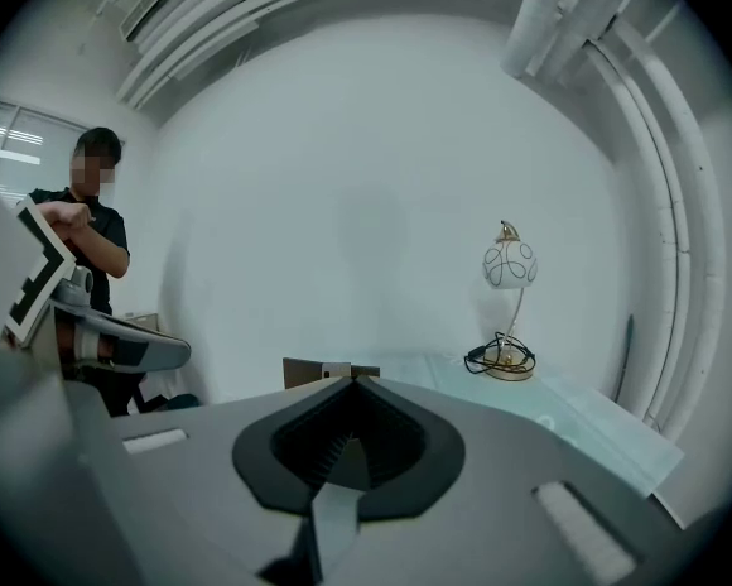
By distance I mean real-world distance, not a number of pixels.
Please estimate how far the point at <332, 196> lies from the point at <473, 301>. Tell me briefly.
=> It's about 63.5 centimeters.
Is the point at <380, 262> less than 200 centimeters away from where the picture was taken?
=> yes
Depth of the point at <473, 301> from the viewer? Tell me briefly.
=> It's about 61.4 centimeters away.
Tell me how far into the scene the point at <309, 142> sits, measured from the camera. Tell me briefly.
=> I'd estimate 64.8 centimeters.
Work out how far the point at <516, 320> is from the camera's viewpoint. Tell me briefly.
=> It's about 58.9 centimeters away.
Can you tell me whether the point at <405, 371> or the point at <242, 268> is closer to the camera? Tell me briefly.
=> That would be the point at <405, 371>.
I'd like the distance from the camera to the point at <332, 196>. Tell me briefly.
=> Estimated at 65.8 centimeters.
